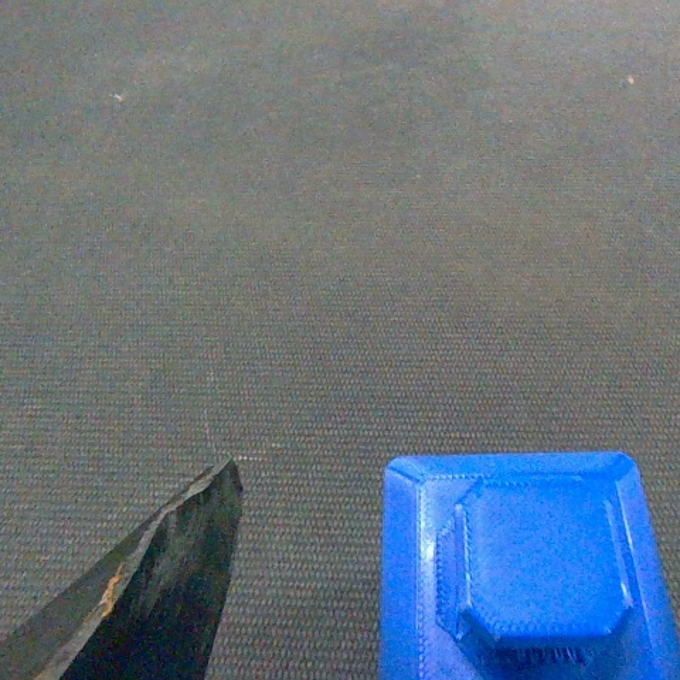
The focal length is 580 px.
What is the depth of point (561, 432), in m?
0.177
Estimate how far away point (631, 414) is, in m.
0.180
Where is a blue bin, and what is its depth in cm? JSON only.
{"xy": [523, 573], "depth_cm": 7.2}
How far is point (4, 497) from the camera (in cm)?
17.0
